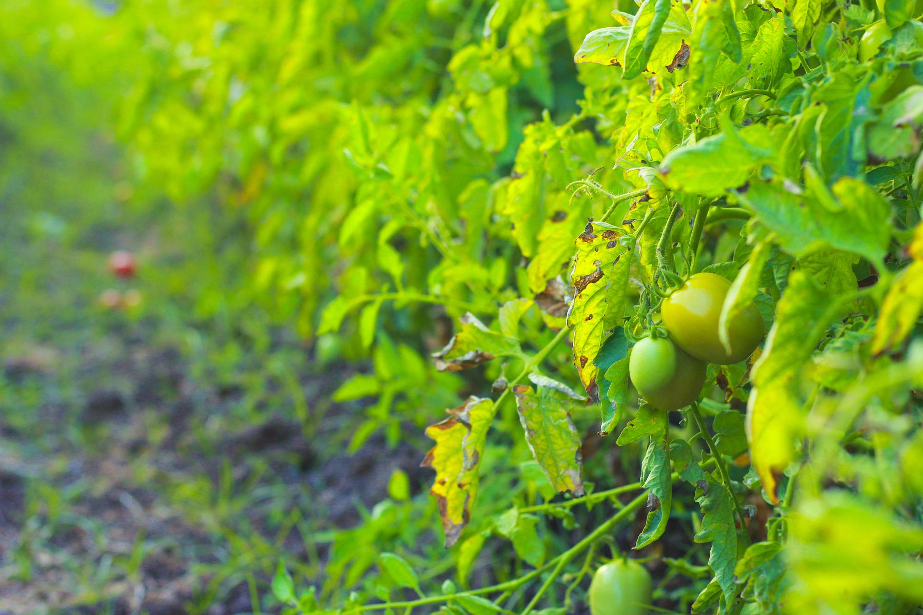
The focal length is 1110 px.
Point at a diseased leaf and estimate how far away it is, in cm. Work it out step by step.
Pixel: (784, 376)
Edge pixels: (769, 496), (807, 275)
Span in pixels = sqrt((807 - 769)^2 + (496 - 275)^2) = 224 px
Physical span ≈ 10.1 cm
Depth = focal length * physical span / span in pixels = 1110 * 10.1 / 224 = 50.0 cm
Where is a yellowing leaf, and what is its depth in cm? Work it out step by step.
Pixel: (592, 296)
Edge pixels: (590, 397), (599, 222)
Span in pixels = sqrt((599 - 590)^2 + (397 - 222)^2) = 175 px
Physical span ≈ 9.9 cm
Depth = focal length * physical span / span in pixels = 1110 * 9.9 / 175 = 62.8 cm
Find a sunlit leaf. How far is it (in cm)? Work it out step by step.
Pixel: (552, 431)
Edge pixels: (535, 373), (572, 492)
Span in pixels = sqrt((572 - 535)^2 + (492 - 373)^2) = 125 px
Physical span ≈ 7.5 cm
Depth = focal length * physical span / span in pixels = 1110 * 7.5 / 125 = 66.6 cm
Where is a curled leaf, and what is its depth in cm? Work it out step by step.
Pixel: (459, 463)
Edge pixels: (446, 546), (468, 398)
Span in pixels = sqrt((468 - 446)^2 + (546 - 398)^2) = 150 px
Physical span ≈ 9.1 cm
Depth = focal length * physical span / span in pixels = 1110 * 9.1 / 150 = 67.3 cm
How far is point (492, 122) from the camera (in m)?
0.87
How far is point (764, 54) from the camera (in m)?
0.60
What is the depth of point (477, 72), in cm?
85.1
